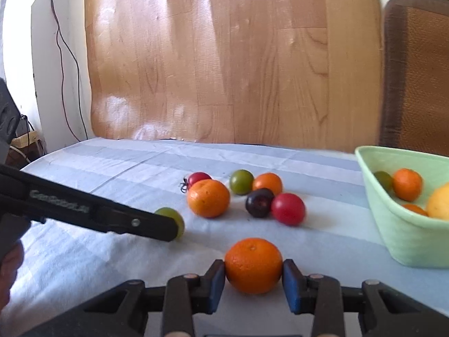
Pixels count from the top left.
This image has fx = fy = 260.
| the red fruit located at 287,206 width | 1.2 inches |
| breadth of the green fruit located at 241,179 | 1.0 inches |
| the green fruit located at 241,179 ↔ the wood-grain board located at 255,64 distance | 10.6 inches |
